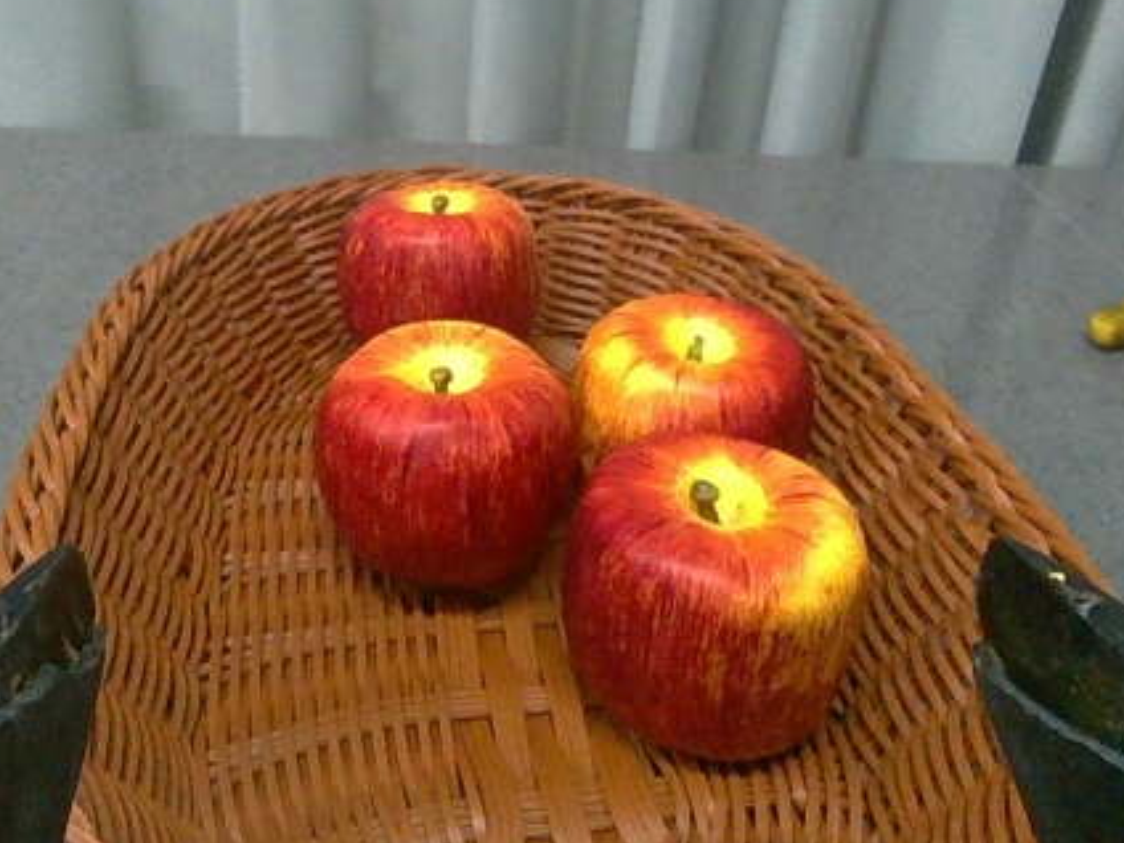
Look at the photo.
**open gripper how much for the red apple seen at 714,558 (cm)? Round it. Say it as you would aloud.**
six centimetres

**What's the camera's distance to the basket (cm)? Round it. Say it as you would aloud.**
twenty-four centimetres

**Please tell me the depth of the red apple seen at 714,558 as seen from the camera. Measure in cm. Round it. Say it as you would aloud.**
twenty-two centimetres

